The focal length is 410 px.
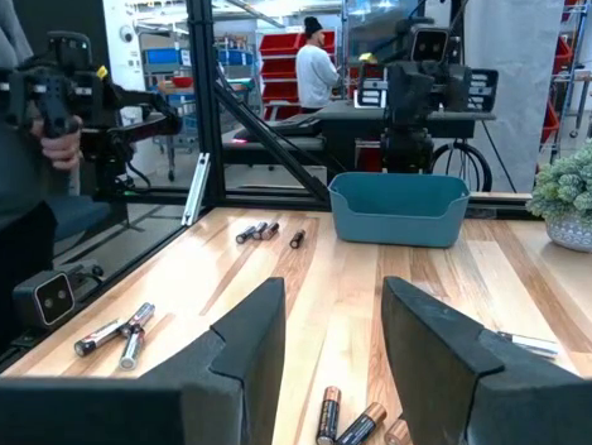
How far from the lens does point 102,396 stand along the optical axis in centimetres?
3.5

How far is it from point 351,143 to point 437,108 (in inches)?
21.64

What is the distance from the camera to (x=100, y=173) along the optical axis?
2.805ft

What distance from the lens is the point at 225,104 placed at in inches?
29.07

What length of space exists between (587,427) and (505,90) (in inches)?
103.61

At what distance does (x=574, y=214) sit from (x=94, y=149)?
0.83 metres

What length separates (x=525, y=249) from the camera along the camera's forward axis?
1.953ft

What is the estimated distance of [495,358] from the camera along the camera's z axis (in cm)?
6.3

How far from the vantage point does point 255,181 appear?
1.04 m

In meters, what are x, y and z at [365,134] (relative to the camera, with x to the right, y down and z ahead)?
(0.184, -0.233, 1.094)

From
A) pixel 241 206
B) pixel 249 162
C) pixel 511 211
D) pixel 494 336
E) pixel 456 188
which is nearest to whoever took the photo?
pixel 494 336

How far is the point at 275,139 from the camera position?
770mm

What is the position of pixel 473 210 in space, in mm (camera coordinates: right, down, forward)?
(318, -21, 733)

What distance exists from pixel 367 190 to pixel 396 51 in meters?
0.22

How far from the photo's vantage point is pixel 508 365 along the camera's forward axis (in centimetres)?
6.1

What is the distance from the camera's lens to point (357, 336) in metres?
0.40

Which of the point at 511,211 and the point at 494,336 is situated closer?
the point at 494,336

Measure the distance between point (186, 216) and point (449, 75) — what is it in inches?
18.80

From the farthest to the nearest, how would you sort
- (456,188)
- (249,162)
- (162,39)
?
(162,39), (249,162), (456,188)

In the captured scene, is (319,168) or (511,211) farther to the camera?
(319,168)

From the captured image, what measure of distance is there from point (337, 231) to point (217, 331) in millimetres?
562

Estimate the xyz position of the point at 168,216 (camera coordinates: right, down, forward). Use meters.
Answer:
(-0.243, -0.011, 0.777)

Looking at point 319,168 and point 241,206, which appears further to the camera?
point 319,168
